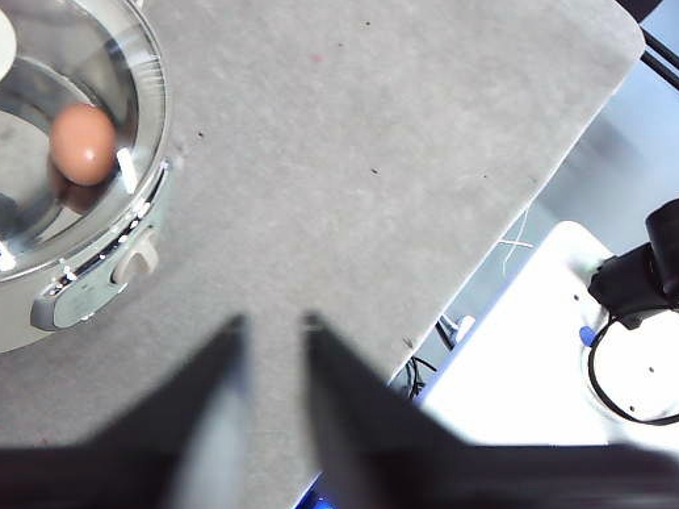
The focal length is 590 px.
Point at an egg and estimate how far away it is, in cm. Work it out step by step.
Location: (83, 136)
Opposite edges: (82, 103), (82, 184)
Size in pixels = 184 - 103 = 81 px
Actual size ≈ 5.5 cm
Depth = focal length · actual size / size in pixels = 590 · 5.5 / 81 = 40.1 cm
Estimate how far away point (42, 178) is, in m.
0.42
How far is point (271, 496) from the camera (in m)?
0.40
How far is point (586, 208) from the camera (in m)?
1.60
